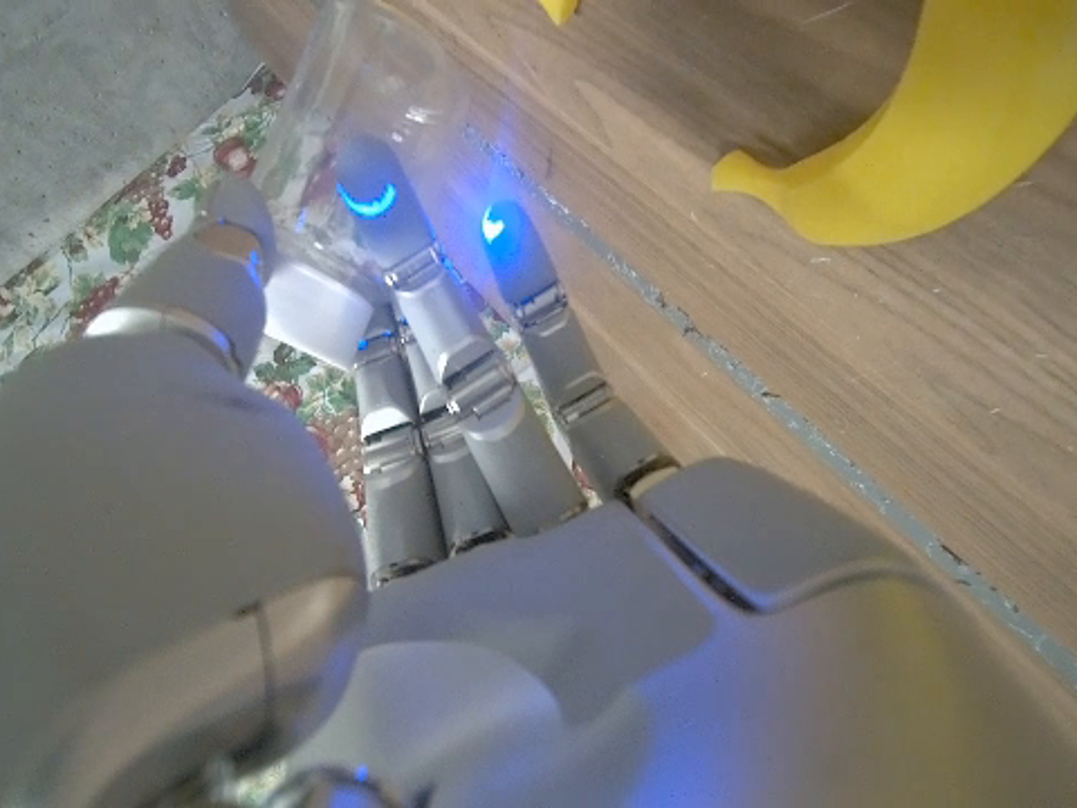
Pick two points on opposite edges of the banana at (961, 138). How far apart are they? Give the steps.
True size ≈ 4.1 cm
Endpoints: (907, 67), (1001, 190)
Apparent size = √((1001 - 907)² + (190 - 67)²) = 155 px
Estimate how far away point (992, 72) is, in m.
0.114
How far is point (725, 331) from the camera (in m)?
0.294
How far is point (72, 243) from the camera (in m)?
0.827
